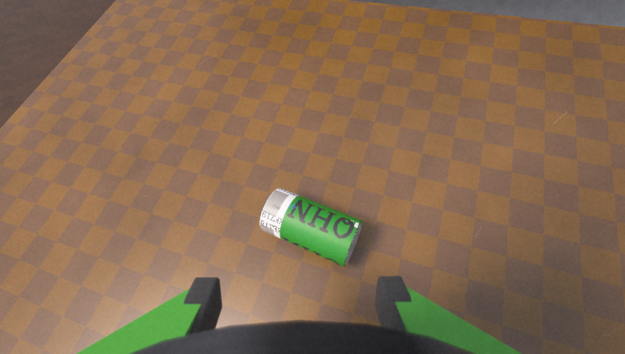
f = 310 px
Relative to the camera, point (158, 254) sits at a depth of 0.184 metres.
The z-distance from the camera to point (204, 106) is 0.234 metres.
In this photo, of the battery seen at (310, 226) and point (330, 104), the one closer to the camera is the battery seen at (310, 226).
